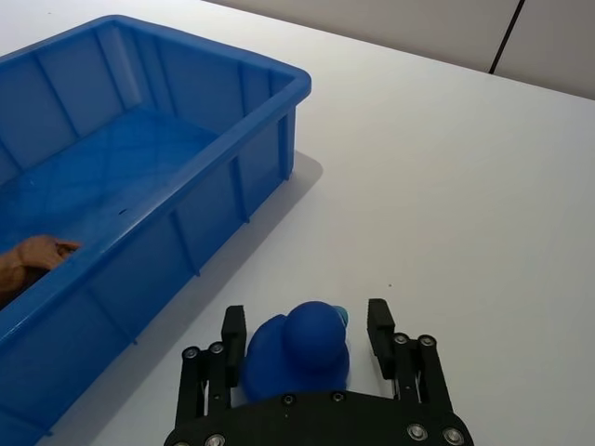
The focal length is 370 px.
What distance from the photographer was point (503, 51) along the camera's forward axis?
36.3 centimetres

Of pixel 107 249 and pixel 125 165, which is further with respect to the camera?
pixel 125 165

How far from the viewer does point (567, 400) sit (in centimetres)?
16.9

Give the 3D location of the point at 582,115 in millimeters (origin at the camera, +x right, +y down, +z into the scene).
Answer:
(256, -96, 323)

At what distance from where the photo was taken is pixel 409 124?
31.2cm

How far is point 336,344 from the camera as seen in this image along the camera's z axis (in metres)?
0.15

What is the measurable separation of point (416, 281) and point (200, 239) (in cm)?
12.5

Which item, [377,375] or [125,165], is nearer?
[377,375]

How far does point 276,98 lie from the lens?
20.1 centimetres

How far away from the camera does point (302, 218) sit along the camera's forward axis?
24.1 centimetres

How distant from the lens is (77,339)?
0.15 meters

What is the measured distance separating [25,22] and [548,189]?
1.872 feet

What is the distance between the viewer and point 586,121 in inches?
12.52

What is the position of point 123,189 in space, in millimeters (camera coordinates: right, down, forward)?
(-118, -24, 251)

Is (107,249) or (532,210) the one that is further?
(532,210)

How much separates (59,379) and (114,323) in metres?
0.03

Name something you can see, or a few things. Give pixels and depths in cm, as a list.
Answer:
- box (200,181): 16.6 cm
- blue duck doll (302,353): 14.4 cm
- orange doll (33,254): 18.3 cm

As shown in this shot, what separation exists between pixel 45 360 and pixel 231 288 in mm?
92
